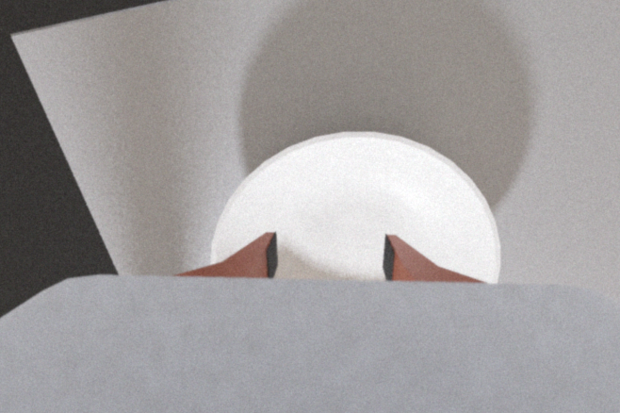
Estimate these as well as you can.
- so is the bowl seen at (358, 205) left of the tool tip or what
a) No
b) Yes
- a) No
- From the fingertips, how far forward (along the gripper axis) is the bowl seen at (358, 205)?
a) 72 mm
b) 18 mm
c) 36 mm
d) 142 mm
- a) 72 mm
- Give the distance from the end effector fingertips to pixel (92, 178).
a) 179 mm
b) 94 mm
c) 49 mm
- a) 179 mm
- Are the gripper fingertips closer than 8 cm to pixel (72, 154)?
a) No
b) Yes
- a) No
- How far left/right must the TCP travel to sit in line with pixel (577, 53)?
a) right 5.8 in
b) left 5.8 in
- a) right 5.8 in
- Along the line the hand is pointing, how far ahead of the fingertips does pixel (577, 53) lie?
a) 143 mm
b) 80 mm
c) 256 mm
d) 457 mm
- b) 80 mm
